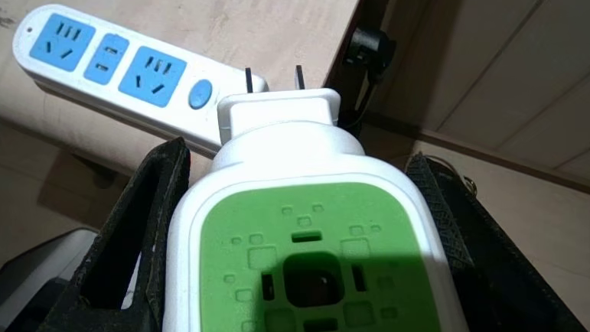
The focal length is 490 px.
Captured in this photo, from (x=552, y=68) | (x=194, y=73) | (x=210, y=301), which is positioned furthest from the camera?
(x=552, y=68)

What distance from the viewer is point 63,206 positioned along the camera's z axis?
1098 mm

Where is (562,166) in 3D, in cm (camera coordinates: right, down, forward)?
(50.8, 0.2, 98.1)

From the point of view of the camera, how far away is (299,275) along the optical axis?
0.290 ft

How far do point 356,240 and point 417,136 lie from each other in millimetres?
1052

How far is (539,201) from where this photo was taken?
1082 millimetres

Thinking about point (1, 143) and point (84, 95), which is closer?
point (84, 95)

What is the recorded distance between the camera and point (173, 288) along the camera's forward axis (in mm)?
82

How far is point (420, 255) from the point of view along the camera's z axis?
0.09 m

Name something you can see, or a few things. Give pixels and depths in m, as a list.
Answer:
- power strip [115,72]: 0.319 m

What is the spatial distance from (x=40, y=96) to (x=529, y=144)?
0.85m

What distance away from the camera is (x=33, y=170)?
110.7 cm

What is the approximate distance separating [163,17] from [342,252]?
32.3 centimetres

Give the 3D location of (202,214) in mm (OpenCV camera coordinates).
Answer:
(-17, 9, 87)

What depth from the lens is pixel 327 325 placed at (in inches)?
3.18

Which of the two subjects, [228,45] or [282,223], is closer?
[282,223]

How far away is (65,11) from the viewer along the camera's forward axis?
33.2 centimetres

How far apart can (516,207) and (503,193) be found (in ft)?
0.13
